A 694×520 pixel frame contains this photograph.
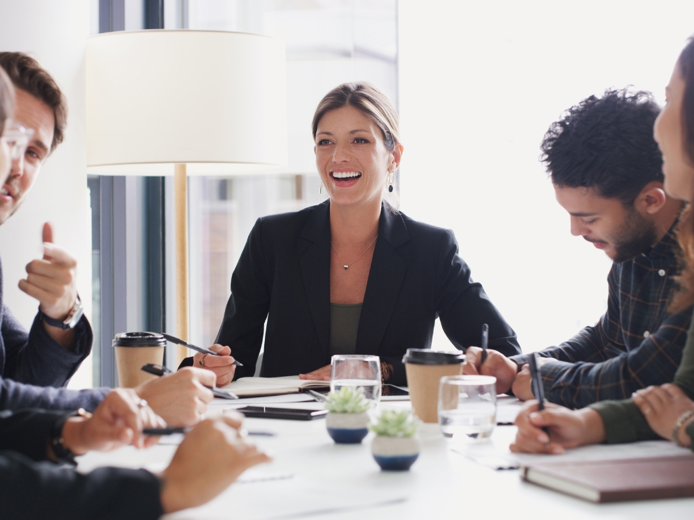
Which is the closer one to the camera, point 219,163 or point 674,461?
point 674,461

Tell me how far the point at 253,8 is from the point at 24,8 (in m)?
1.56

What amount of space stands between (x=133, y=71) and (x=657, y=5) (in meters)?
2.27

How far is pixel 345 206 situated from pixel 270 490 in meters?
1.59

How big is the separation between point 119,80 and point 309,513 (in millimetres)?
2021

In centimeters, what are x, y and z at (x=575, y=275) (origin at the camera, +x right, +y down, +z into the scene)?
(106, 7, 338)

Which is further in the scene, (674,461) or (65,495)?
(674,461)

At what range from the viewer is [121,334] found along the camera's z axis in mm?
1689

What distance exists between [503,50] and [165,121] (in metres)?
1.71

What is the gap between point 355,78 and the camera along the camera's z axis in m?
3.45

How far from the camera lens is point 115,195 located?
326cm

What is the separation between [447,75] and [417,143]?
34 centimetres

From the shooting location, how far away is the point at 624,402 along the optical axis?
4.00 feet

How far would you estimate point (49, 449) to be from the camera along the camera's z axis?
103cm

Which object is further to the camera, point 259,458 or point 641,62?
point 641,62

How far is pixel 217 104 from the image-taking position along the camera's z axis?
2.47m

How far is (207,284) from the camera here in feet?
12.1

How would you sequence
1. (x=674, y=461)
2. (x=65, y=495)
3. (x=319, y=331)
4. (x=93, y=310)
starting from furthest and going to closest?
(x=93, y=310)
(x=319, y=331)
(x=674, y=461)
(x=65, y=495)

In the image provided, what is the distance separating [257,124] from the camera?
2.55m

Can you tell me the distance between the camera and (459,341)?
225 centimetres

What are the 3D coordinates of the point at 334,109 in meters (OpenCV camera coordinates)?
(-0.04, -0.50, 2.40)

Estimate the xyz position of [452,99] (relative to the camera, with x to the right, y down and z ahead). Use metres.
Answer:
(0.50, -0.76, 3.41)

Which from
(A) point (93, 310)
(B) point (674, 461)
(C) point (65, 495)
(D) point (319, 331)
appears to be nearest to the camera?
(C) point (65, 495)
